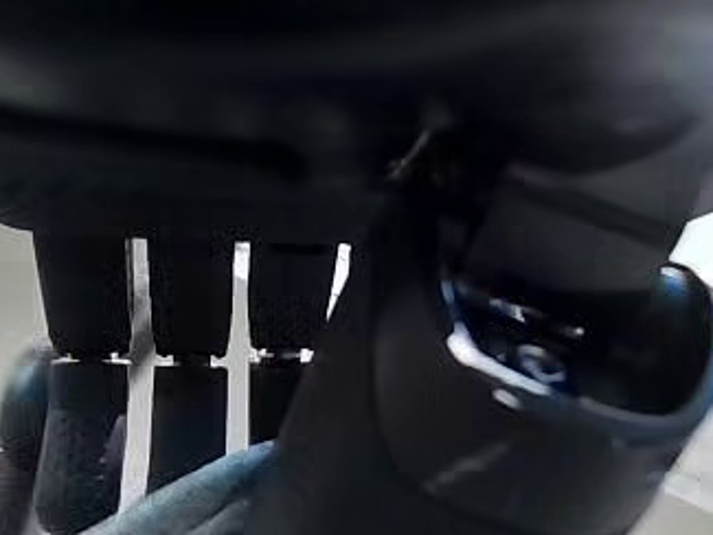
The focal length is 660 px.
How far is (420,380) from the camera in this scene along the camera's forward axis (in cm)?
6.6

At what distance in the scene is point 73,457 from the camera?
0.127m

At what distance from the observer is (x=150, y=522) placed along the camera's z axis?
97mm

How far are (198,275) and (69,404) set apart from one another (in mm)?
39

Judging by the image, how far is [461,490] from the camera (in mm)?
65

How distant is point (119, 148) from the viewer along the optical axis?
0.064 m

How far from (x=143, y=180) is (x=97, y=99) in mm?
11

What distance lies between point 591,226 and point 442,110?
0.064 feet

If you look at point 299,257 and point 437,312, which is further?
point 299,257

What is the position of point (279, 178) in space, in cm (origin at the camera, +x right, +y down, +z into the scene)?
(-0.8, -0.9, 7.0)

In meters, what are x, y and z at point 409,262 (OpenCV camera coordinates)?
(0.005, 0.000, 0.069)

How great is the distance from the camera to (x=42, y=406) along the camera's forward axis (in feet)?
0.446

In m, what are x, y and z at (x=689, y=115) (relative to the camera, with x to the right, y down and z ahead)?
(0.030, -0.013, 0.067)

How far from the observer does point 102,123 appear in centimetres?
6.2

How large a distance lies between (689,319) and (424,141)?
33mm

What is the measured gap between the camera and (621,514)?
0.067 m

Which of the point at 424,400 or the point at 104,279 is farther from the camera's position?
the point at 104,279

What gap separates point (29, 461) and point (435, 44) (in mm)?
119

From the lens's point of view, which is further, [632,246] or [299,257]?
[299,257]

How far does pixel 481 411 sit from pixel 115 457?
9.1 cm

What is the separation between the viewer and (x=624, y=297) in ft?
0.242
